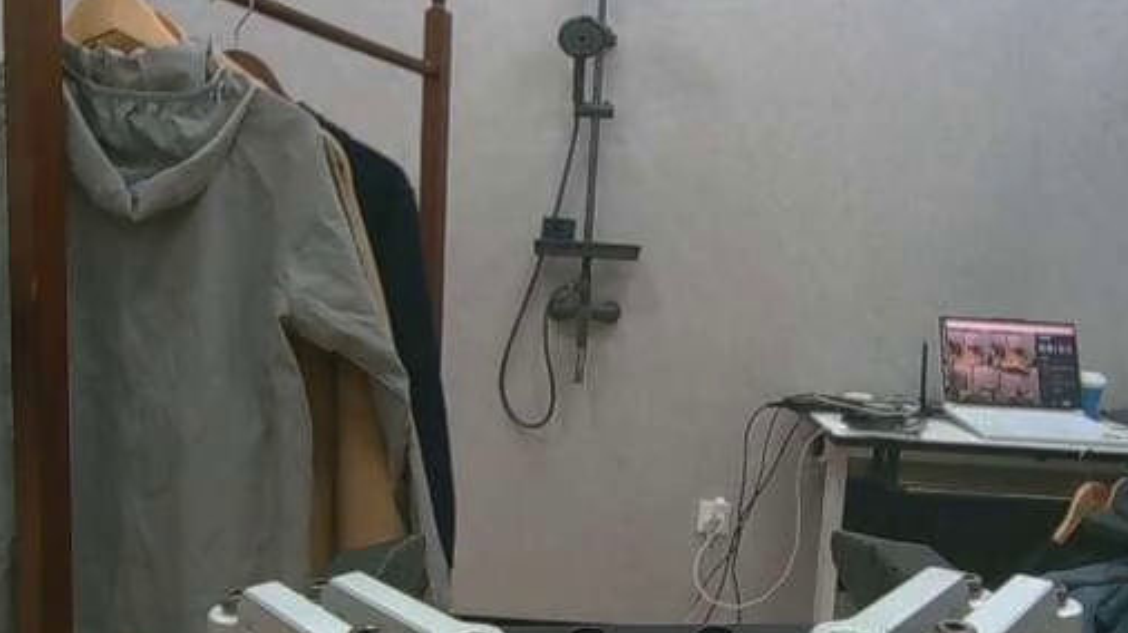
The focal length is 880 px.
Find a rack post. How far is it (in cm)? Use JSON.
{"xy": [50, 342], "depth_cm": 84.7}
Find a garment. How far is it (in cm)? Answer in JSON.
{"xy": [212, 248], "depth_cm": 94.9}
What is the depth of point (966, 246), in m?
2.365
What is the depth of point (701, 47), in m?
2.335
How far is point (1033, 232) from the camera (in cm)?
235.6
